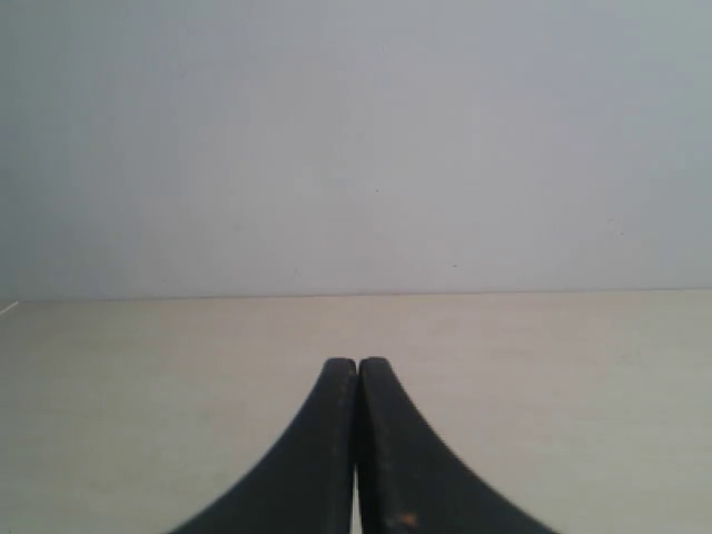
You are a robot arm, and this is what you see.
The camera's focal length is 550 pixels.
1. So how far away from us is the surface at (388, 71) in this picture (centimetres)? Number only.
67.5
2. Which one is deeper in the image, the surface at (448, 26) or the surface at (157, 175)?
surface at (157, 175)
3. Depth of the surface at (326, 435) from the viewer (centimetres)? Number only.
8.4
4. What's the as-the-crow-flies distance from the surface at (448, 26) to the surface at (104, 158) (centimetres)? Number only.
53.3
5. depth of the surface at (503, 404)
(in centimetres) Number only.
57.3
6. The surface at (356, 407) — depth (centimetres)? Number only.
9.6
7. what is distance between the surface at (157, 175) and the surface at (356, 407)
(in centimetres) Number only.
79.2
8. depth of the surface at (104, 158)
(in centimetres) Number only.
82.6
